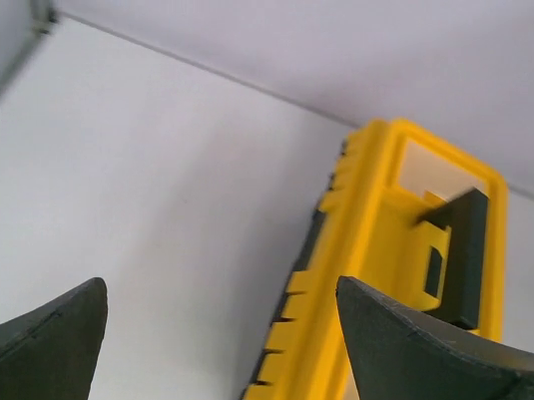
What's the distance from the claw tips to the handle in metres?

0.269

